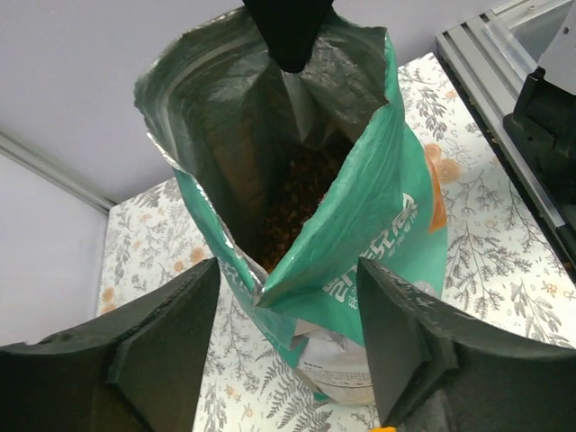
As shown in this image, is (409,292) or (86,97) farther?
(86,97)

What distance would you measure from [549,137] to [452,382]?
389 millimetres

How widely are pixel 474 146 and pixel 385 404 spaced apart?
1.640 ft

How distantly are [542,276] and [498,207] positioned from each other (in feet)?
0.32

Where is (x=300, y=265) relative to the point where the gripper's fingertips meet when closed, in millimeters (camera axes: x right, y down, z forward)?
(5, -3, -12)

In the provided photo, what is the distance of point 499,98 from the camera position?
1.757 feet

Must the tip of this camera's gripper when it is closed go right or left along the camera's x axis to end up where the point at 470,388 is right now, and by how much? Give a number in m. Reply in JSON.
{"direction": "right", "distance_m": 0.028}

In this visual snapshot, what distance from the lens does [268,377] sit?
49.9 cm

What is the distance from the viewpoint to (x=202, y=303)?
0.400 ft

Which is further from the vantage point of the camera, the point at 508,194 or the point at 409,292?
the point at 508,194

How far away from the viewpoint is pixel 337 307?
0.559 ft

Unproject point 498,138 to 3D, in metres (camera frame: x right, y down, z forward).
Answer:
(0.281, -0.104, 0.512)

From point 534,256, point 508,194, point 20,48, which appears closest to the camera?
point 534,256

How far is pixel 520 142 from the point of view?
48.4cm

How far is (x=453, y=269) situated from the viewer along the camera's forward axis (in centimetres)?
45.9

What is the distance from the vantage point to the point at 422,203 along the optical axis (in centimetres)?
20.3

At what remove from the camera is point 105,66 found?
607 mm

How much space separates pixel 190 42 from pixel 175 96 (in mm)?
26

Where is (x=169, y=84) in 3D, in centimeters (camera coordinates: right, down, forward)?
(-5.5, -6.1, 18.1)

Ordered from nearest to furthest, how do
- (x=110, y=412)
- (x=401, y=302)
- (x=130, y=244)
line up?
(x=110, y=412), (x=401, y=302), (x=130, y=244)

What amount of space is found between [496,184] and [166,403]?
496 millimetres

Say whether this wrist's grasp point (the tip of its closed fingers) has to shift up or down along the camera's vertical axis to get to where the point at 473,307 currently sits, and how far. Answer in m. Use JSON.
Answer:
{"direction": "down", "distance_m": 0.082}

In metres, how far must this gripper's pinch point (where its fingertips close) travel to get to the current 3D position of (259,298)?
0.02

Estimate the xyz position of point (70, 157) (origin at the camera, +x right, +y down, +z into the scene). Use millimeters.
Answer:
(-417, -111, 743)

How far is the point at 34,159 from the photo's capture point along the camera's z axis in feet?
2.34

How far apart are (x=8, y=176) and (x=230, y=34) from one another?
669 mm

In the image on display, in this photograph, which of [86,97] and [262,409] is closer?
[262,409]
